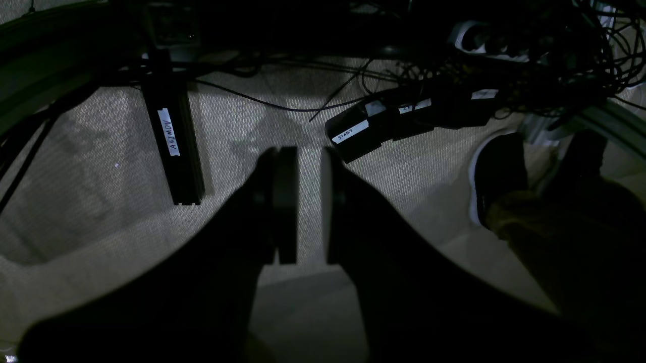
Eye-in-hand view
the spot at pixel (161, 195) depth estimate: 54 cm
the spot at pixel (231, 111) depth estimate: 48 cm
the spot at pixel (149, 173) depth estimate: 51 cm
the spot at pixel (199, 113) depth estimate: 47 cm
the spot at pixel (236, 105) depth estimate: 47 cm
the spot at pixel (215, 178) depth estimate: 54 cm
